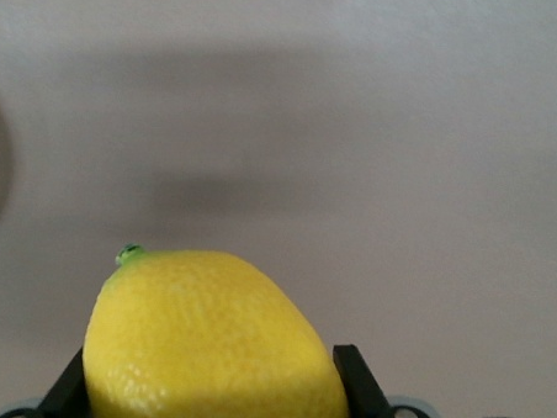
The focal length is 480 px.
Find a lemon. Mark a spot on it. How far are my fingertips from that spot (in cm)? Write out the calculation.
Where the fingertips would meet: pixel (222, 356), depth ≈ 16.4 cm
Lemon: pixel (213, 381), depth ≈ 11.0 cm
Forward = object depth - fingertip depth = 11.0 - 16.4 = -5.4 cm
Right of the fingertips ≈ 0.2 cm
Down from the fingertips ≈ -1.4 cm
Distance = √(forward² + right² + down²) = √((-5.4)² + 0.2² + (-1.4)²) = 5.6 cm
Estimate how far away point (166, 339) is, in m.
0.118
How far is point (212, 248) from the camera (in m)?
0.408
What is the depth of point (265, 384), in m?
0.112
